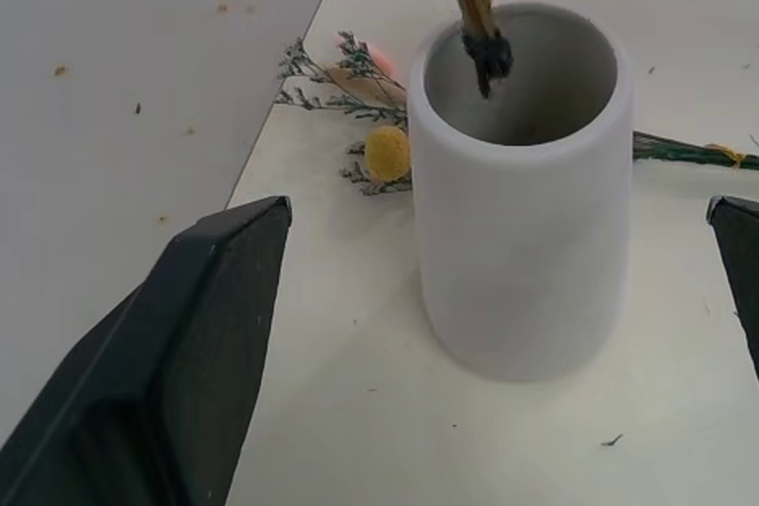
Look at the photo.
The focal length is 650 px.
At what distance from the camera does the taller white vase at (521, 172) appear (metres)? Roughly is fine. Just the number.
0.16
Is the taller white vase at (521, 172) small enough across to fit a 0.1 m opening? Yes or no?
Yes.
